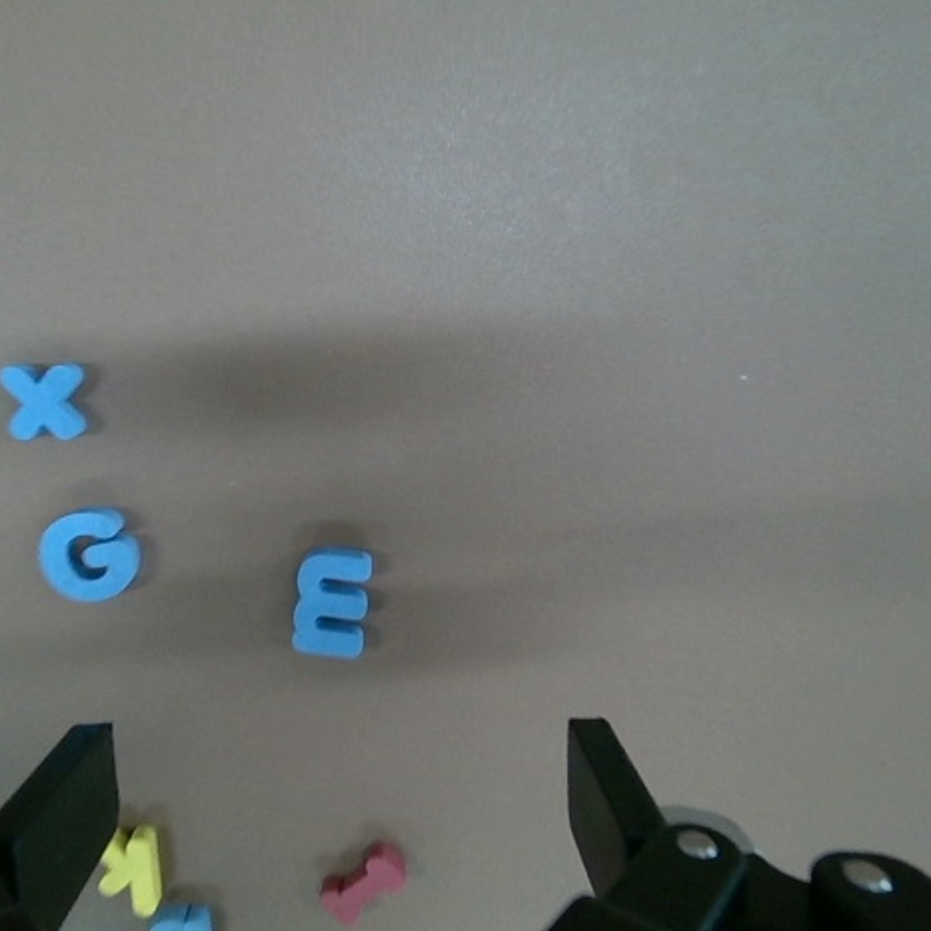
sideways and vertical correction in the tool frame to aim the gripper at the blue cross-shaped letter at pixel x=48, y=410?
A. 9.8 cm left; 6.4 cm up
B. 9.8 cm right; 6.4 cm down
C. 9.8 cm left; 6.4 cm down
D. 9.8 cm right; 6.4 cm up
A.
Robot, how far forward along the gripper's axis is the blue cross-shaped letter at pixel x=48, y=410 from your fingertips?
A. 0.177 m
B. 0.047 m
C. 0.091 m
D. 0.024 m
C.
